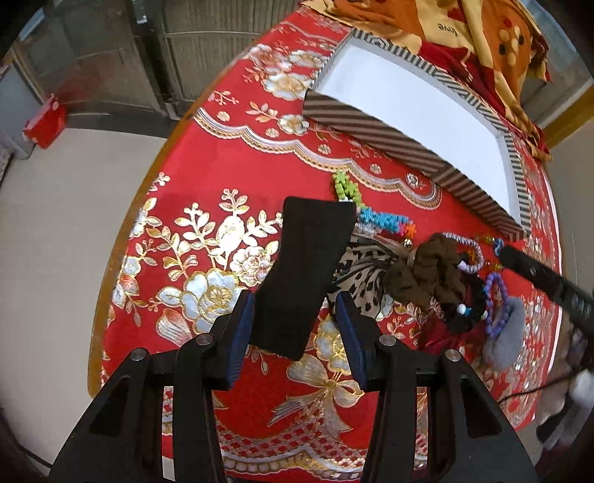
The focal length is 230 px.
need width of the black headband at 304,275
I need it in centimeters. Around 4 cm, I'd say.
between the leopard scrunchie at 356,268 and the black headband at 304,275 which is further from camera The leopard scrunchie is the more distant one.
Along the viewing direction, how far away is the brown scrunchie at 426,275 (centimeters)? The brown scrunchie at 426,275 sits about 14 cm away.
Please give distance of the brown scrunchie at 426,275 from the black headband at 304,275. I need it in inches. It comes to 3 in.
